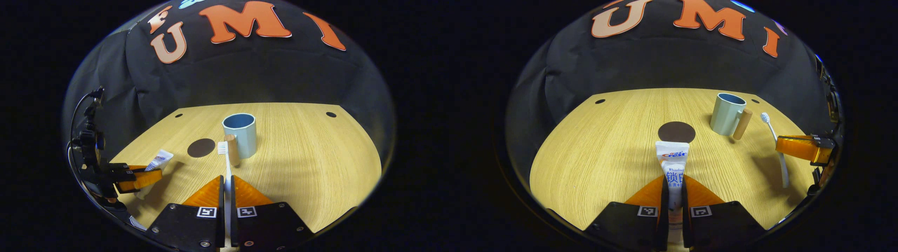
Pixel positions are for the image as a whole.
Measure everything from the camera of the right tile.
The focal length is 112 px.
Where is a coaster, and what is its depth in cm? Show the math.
Location: (677, 131)
Edges: (658, 130), (695, 133)
Span in the image = sqrt((695 - 658)**2 + (133 - 130)**2) = 37 px
Physical span ~ 8.9 cm
Distance = focal length * physical span / span in the image = 112 * 8.9 / 37 = 26.9 cm
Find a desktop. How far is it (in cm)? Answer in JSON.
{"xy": [596, 154], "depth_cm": 19.9}
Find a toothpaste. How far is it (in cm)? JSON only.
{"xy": [672, 162], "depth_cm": 13.7}
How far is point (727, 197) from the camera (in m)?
0.14
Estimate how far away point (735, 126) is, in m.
0.23
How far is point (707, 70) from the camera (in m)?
0.45
